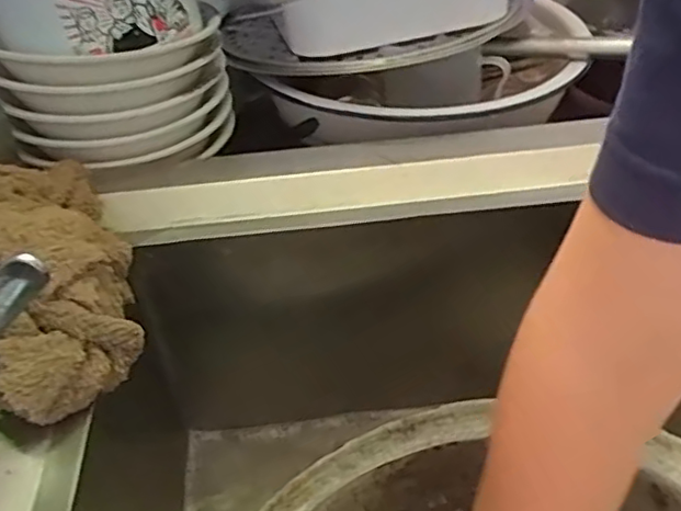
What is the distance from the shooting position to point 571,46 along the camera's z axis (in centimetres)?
63.1

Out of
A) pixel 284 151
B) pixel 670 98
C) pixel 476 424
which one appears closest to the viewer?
pixel 670 98

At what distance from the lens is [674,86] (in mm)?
198

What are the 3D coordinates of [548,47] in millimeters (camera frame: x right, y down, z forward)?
(192, -192, 630)

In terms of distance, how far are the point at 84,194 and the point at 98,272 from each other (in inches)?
4.03

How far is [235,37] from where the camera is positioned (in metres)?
0.704

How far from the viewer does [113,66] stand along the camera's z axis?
20.05 inches

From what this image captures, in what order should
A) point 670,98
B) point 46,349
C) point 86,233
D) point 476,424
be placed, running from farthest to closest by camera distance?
point 476,424
point 86,233
point 46,349
point 670,98

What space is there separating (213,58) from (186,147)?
78 millimetres

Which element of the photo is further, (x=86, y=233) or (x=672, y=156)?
(x=86, y=233)

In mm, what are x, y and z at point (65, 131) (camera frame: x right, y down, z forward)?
(-215, -97, 542)

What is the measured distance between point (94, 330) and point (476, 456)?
286mm

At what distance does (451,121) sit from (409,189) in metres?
0.079

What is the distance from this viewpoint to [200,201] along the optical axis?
52.0 centimetres

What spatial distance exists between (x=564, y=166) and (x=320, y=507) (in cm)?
31.6

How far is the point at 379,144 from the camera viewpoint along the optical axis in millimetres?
549

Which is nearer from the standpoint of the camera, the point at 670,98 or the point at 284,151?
the point at 670,98

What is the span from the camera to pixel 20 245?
387 mm

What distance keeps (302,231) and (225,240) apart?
5.6 cm

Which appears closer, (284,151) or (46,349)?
(46,349)

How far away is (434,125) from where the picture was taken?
558 millimetres

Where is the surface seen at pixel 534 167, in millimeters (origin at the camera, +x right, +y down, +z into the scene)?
(150, -68, 528)

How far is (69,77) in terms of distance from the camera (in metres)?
0.512
